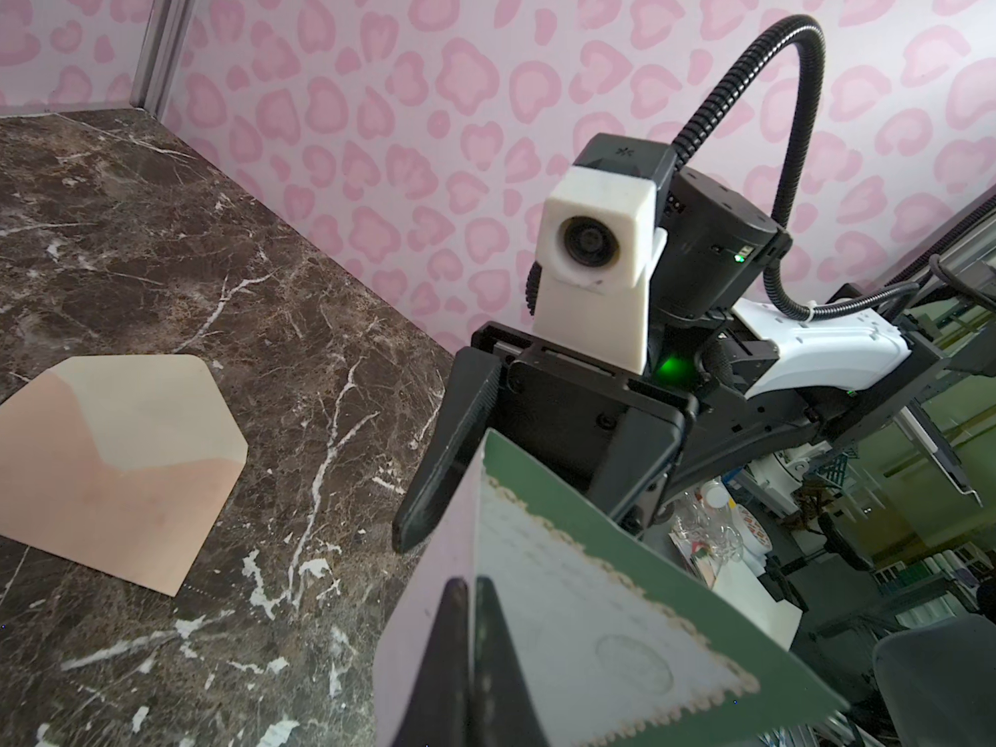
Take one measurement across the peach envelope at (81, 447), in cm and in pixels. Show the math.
True size ≈ 15.1 cm
Opposite edges: (44, 550), (115, 355)
Size in pixels = √((115 − 44)² + (550 − 355)²) = 208 px
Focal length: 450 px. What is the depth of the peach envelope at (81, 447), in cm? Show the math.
Depth = focal length × true size ÷ size in pixels = 450 × 15.1 ÷ 208 = 32.7 cm
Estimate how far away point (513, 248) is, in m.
0.714
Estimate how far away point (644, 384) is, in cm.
18.7
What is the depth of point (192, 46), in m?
0.657
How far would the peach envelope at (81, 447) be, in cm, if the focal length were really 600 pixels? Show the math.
Depth = focal length × true size ÷ size in pixels = 600 × 15.1 ÷ 208 = 43.6 cm
